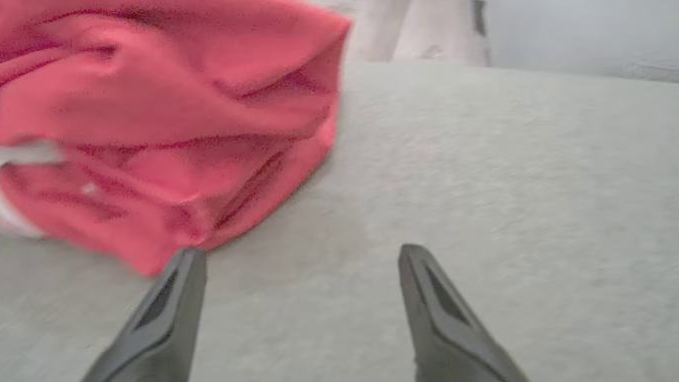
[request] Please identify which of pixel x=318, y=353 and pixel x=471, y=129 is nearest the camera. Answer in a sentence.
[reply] Weighing pixel x=318, y=353 against pixel x=471, y=129 for camera distance, the nearer is pixel x=318, y=353.
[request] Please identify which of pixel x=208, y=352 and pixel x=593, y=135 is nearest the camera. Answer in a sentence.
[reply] Weighing pixel x=208, y=352 against pixel x=593, y=135 for camera distance, the nearer is pixel x=208, y=352.
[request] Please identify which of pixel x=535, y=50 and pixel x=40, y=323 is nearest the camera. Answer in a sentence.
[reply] Weighing pixel x=535, y=50 against pixel x=40, y=323 for camera distance, the nearer is pixel x=40, y=323.
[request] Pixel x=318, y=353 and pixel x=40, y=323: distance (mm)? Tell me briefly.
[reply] The estimated distance from pixel x=40, y=323 to pixel x=318, y=353 is 107 millimeters.
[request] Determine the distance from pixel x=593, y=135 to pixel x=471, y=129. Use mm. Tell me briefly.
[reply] The estimated distance from pixel x=471, y=129 to pixel x=593, y=135 is 67 millimeters.
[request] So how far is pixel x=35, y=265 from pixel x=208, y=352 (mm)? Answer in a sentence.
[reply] Pixel x=208, y=352 lies at a distance from pixel x=35, y=265 of about 96 millimeters.
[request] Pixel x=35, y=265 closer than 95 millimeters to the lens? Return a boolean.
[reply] False
